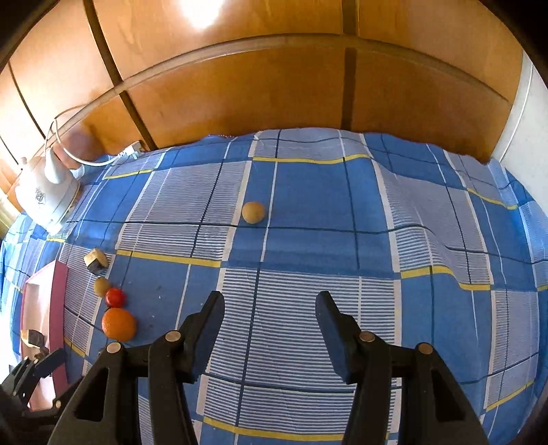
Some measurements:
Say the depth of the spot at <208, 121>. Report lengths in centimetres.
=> Roughly 32.2 cm.
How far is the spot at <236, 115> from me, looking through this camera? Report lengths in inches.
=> Roughly 12.3 in.
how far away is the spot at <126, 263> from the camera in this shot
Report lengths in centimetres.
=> Roughly 22.6 cm.
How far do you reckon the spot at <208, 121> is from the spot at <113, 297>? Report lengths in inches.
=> Roughly 12.4 in.
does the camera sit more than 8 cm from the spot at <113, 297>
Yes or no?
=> Yes.
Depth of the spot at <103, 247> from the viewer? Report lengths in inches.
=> Roughly 9.6 in.
